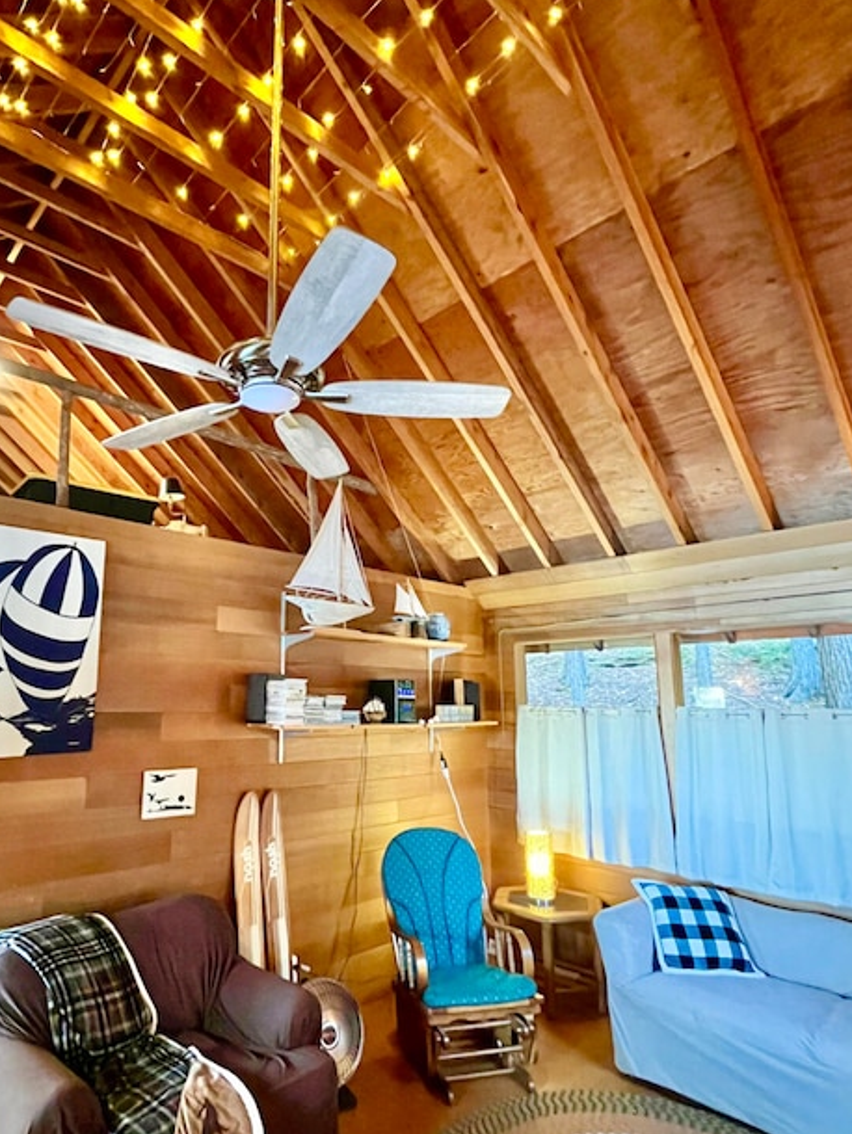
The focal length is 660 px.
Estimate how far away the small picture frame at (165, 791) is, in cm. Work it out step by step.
Edge pixels: (141, 794), (197, 794)
Physical size ≈ 27.9 cm
Apparent size = 197 − 141 = 56 px
Depth = focal length × physical size ÷ apparent size = 660 × 27.9 ÷ 56 = 328.8 cm
